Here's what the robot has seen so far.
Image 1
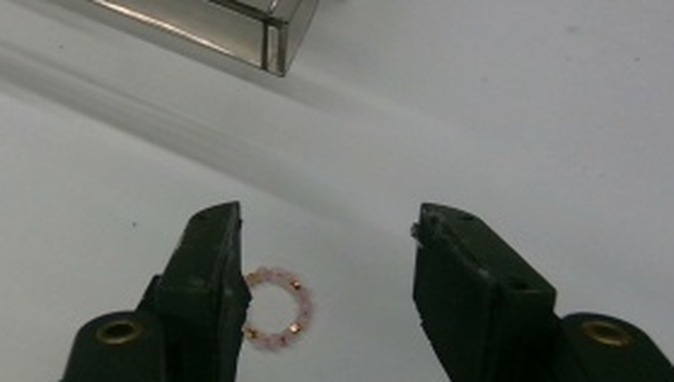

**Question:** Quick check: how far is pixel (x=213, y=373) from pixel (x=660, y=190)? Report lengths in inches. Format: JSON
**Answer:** {"value_in": 8.1}

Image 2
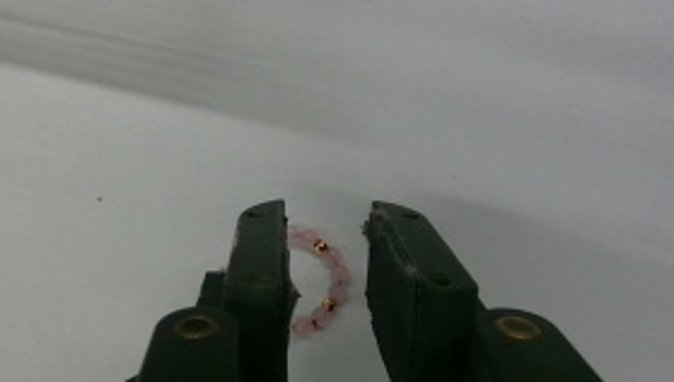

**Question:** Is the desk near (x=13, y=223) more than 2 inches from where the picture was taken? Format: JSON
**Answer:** {"value": true}

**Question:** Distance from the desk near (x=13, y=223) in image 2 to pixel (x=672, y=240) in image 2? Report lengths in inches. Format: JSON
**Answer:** {"value_in": 6.5}

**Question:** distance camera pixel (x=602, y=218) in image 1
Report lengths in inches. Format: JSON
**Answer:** {"value_in": 8.2}

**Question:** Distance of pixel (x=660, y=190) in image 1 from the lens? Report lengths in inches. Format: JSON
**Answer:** {"value_in": 8.5}

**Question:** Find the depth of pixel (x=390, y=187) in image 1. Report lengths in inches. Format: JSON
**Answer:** {"value_in": 7.8}

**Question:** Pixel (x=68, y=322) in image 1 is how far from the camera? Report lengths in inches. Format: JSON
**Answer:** {"value_in": 6.4}

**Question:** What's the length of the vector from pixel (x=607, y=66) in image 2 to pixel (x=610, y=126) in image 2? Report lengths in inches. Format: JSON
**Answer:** {"value_in": 0.6}

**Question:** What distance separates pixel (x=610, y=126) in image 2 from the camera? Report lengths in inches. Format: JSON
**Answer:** {"value_in": 5.4}

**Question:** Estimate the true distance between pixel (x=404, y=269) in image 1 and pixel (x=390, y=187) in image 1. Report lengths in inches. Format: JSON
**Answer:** {"value_in": 1.2}

